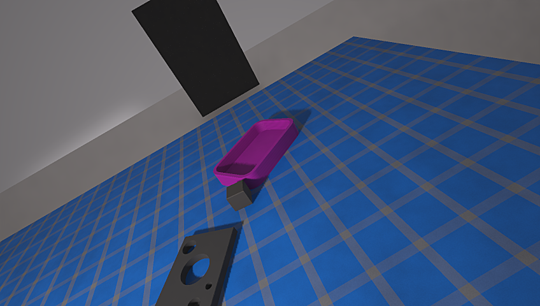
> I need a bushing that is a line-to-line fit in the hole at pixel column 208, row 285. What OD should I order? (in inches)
Approximately 0.3in.
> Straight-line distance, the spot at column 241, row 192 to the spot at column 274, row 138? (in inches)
Approximately 5.8in.
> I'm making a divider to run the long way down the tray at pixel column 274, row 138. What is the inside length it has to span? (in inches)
Approximately 5.3in.
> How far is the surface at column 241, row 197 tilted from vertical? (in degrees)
Approximately 0 degrees.
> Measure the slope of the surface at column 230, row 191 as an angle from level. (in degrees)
Approximately 0 degrees.
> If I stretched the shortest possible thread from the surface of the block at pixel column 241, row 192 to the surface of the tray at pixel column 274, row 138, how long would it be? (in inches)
Approximately 0.2in.
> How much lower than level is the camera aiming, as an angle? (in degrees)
Approximately 30 degrees.
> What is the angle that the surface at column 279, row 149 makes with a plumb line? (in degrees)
Approximately 0 degrees.
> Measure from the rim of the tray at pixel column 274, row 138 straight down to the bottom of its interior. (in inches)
Approximately 0.8in.
